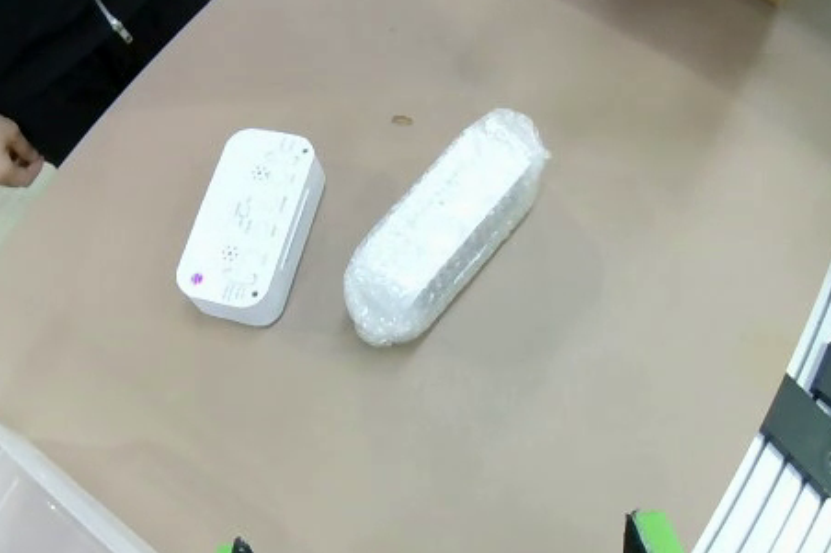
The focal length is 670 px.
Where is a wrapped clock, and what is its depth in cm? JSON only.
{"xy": [449, 226], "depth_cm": 40.4}
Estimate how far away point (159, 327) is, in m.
0.48
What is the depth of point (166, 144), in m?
0.52
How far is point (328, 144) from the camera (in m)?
0.51
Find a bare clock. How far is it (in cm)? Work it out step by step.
Location: (252, 226)
Edge pixels: (201, 207), (304, 242)
Size in the image = √((304 - 201)² + (242 - 207)²) = 109 px
Real size ≈ 7.8 cm
Distance from the camera = focal length × real size / size in the image = 670 × 7.8 / 109 = 47.9 cm
